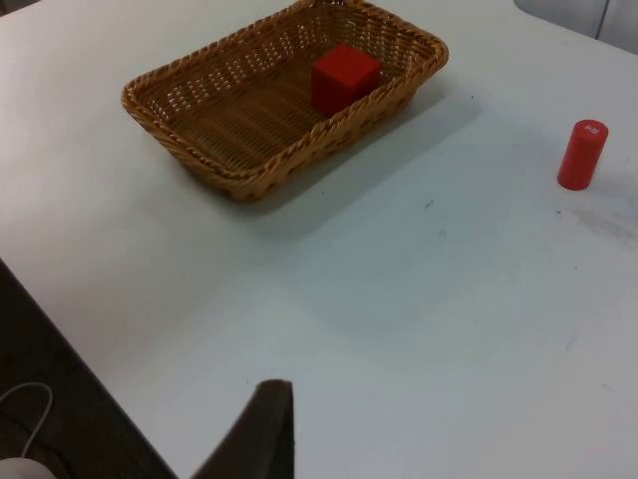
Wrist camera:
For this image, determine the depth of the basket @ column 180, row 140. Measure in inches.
21.0 inches.
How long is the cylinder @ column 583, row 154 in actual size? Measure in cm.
6.6 centimeters.
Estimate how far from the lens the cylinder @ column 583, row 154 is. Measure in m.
0.531 meters.
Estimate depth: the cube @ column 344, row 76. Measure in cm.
58.5 centimeters.
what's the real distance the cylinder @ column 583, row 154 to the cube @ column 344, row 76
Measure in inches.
9.0 inches.
